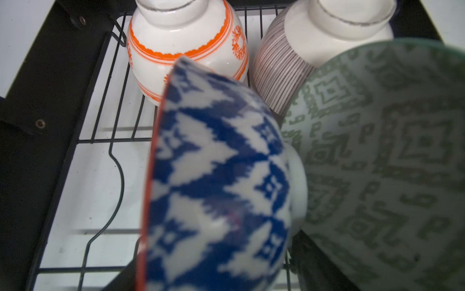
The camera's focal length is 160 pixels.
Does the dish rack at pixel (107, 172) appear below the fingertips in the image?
no

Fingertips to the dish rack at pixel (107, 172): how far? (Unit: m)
roughly 0.137 m

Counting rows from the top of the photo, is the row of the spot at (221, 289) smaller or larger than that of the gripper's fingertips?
larger

